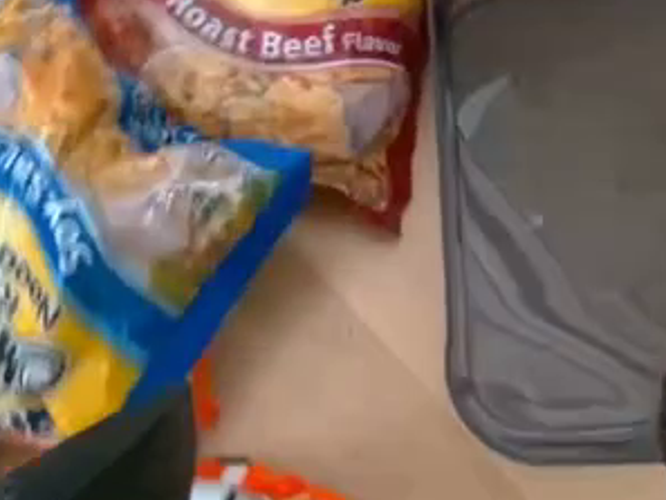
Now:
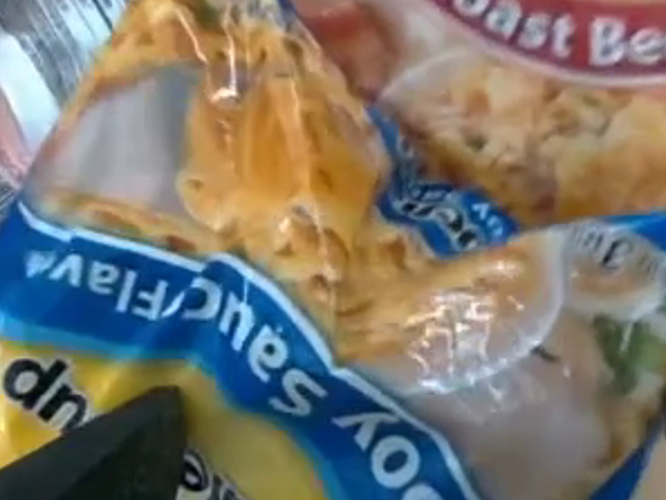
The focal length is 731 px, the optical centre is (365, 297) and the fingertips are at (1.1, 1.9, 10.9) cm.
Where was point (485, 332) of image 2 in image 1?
[136, 184]
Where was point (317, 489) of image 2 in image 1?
[37, 244]
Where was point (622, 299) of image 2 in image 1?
[216, 180]
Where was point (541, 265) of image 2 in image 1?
[170, 160]
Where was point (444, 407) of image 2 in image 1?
[109, 215]
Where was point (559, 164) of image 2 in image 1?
[232, 112]
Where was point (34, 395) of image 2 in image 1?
out of view
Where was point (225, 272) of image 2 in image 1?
[23, 144]
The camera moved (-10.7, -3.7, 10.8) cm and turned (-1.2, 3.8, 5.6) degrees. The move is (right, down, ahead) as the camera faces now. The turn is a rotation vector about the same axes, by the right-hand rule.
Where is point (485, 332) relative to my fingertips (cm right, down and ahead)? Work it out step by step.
Match in image 1: (136, 184)
Lens distortion: small
With the camera's turn undone = (136, 184) rotated by (1.2, -3.8, -5.6) degrees = (70, 191)
Shift in x = 70 − 485 = -415 px
Pixels from centre = 70 − 365 = -295 px
Depth = (focal length × move right − pixels from centre × move ahead) / shift = (731 × (-10.7) − (-295) × 10.8) / (-415) = (-7821.7 − (-3186)) / (-415) = -4635.7 / (-415) = 11.2 cm
Right of the camera = (x − centre x) × depth / focal length = (485 − 365) × 11.2 / 731 = 1.8 cm
Down from the camera = (y − centre y) × depth / focal length = (332 − 297) × 11.2 / 731 = 0.5 cm
From the fingertips = (right, down, depth) − fingertips = (1.8, 0.5, 11.2) − (1.1, 1.9, 10.9) = (0.7, -1.4, 0.3) cm
Would the fingertips close on that exact spot? maybe
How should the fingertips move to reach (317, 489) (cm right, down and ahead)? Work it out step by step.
Match in image 1: (37, 244)
Lens distortion: small
With the camera's turn undone = (37, 244) rotated by (1.2, -3.8, -5.6) degrees = (-28, 262)
Shift in x = -28 − 317 = -345 px
Pixels from centre = -28 − 365 = -393 px
Depth = (focal length × move right − pixels from centre × move ahead) / shift = (731 × (-10.7) − (-393) × 10.8) / (-345) = (-7821.7 − (-4244.4)) / (-345) = -3577.3 / (-345) = 10.4 cm
Right of the camera = (x − centre x) × depth / focal length = (317 − 365) × 10.4 / 731 = -0.7 cm
Down from the camera = (y − centre y) × depth / focal length = (489 − 297) × 10.4 / 731 = 2.7 cm
From the fingertips = (right, down, depth) − fingertips = (-0.7, 2.7, 10.4) − (1.1, 1.9, 10.9) = (-1.8, 0.8, -0.5) cm
Would the fingertips close on that exact spot? yes
